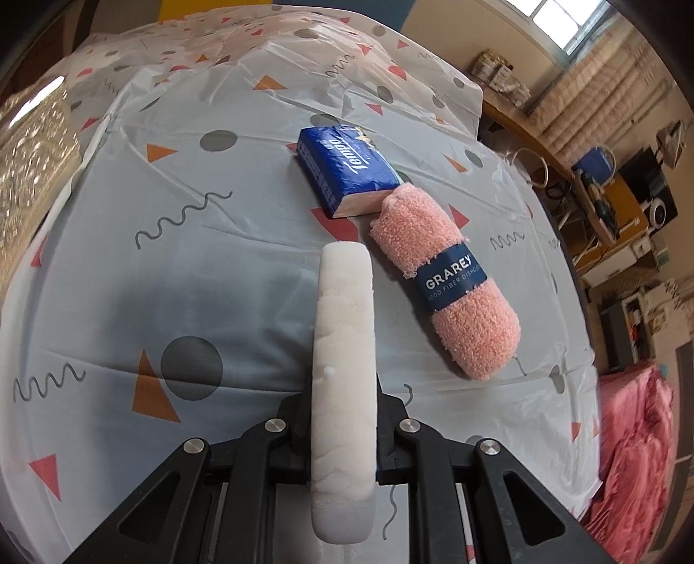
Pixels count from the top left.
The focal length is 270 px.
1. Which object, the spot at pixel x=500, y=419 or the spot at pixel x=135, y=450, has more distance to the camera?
the spot at pixel x=500, y=419
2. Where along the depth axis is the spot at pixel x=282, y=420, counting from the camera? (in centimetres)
about 7.8 cm
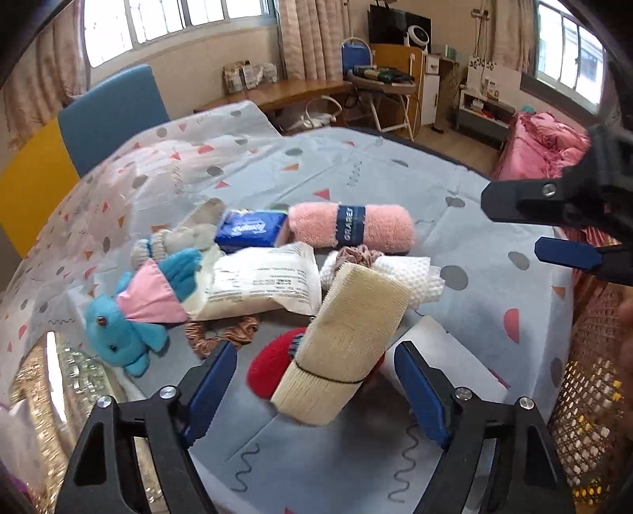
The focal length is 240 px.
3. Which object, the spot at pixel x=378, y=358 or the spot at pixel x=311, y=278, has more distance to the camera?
the spot at pixel x=311, y=278
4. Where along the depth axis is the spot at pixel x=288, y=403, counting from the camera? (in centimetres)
about 13.3 cm
